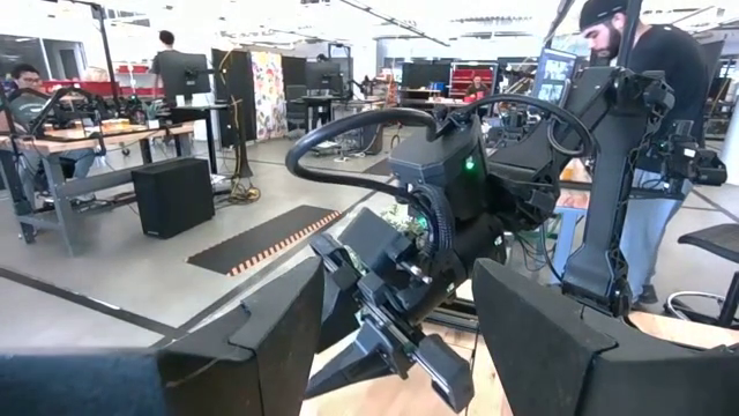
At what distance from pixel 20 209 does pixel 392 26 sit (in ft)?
16.36

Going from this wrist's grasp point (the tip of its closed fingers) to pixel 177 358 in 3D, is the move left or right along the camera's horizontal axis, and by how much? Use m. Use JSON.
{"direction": "left", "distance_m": 0.029}

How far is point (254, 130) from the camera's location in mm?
6105

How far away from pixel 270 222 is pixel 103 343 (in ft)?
5.76

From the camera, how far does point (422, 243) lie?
0.28 meters

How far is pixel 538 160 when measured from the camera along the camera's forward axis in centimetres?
29.3

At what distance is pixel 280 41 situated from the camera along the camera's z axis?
6023mm

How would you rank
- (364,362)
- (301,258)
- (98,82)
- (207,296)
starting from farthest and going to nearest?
(98,82), (301,258), (207,296), (364,362)

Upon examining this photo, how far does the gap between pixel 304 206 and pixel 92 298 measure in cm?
201.4

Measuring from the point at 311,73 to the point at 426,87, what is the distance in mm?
1835

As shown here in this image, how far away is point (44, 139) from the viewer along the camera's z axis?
8.591 feet

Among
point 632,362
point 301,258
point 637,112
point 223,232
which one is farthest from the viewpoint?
point 223,232

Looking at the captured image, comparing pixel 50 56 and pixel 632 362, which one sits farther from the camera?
pixel 50 56

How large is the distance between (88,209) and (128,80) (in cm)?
168.1

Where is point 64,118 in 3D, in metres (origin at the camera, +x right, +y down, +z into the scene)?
(-2.454, -0.738, 2.947)

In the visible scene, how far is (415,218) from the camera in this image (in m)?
0.28

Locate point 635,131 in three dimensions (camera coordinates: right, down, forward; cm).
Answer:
(27.8, -8.4, 39.0)

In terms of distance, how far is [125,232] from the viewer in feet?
10.45

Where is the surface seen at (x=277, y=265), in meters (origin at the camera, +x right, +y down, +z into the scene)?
(-0.678, 0.388, 2.691)

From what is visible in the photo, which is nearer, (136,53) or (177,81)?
(177,81)

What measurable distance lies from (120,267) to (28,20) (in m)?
3.65

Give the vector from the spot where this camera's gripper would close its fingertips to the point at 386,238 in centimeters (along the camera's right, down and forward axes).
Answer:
(0.0, 0.1, 16.8)

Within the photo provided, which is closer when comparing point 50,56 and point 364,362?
point 364,362

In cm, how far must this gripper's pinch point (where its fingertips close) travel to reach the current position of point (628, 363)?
6.2

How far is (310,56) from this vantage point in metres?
6.08

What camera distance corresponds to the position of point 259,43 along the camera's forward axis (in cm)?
599.4

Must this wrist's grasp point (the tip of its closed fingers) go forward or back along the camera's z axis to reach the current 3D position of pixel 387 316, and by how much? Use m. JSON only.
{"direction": "forward", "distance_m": 0.170}
